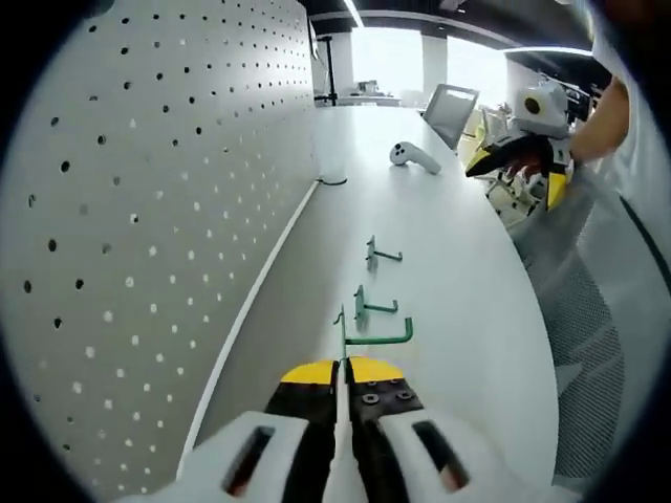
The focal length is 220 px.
Where in the image can you see any table? (Use "not visible" if it's out of view.)

451,272

